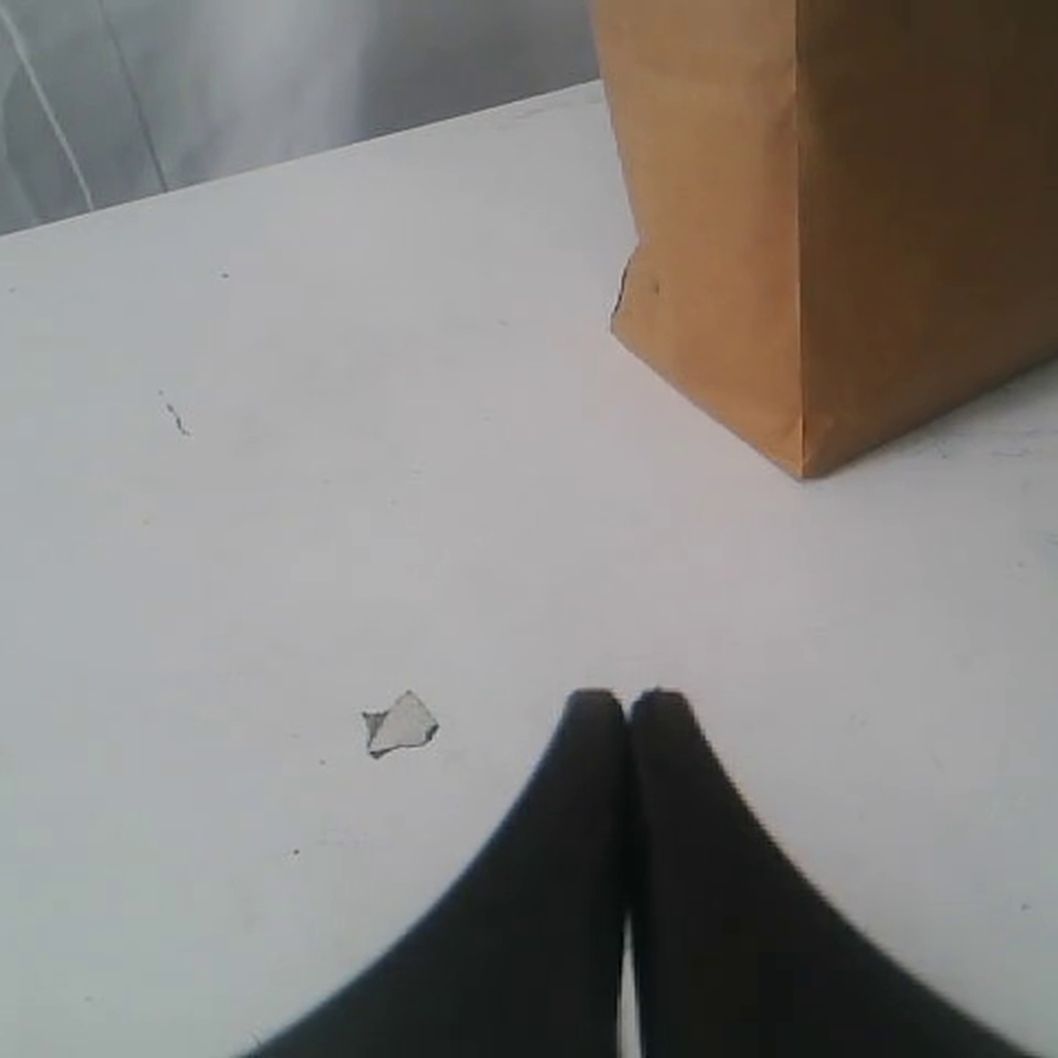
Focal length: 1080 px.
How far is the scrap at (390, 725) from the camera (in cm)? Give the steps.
Actual size ~ 2.0 cm
Edges: (366, 732), (432, 714)
Size in pixels = sqrt((432 - 366)**2 + (732 - 714)**2) = 68 px
Distance = focal length * actual size / size in pixels = 1080 * 2.0 / 68 = 31.8 cm
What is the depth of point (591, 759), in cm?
9.8
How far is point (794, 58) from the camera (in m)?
0.314
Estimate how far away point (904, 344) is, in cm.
38.6
